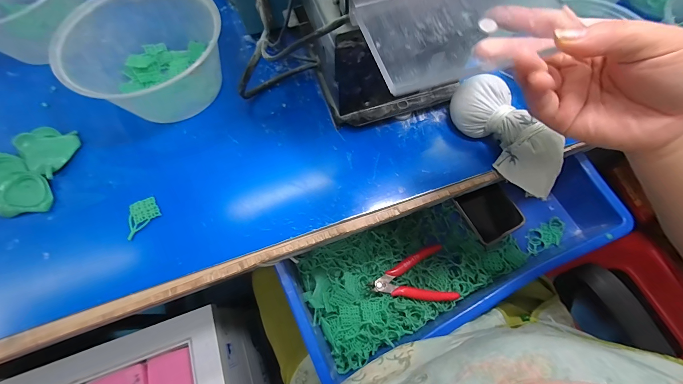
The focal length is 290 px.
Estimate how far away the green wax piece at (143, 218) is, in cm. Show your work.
Edge pixels: (127, 238), (160, 210)
Physical size: about 4.5 cm
Size in pixels = sqrt((160 - 127)^2 + (238 - 210)^2) = 43 px
Depth = focal length * physical size / size in pixels = 290 * 4.5 / 43 = 30.3 cm
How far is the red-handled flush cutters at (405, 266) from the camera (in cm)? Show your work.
Edge pixels: (374, 291), (455, 292)
Physical size: about 11.2 cm
Size in pixels = sqrt((455 - 374)^2 + (292 - 291)^2) = 81 px
Depth = focal length * physical size / size in pixels = 290 * 11.2 / 81 = 40.1 cm
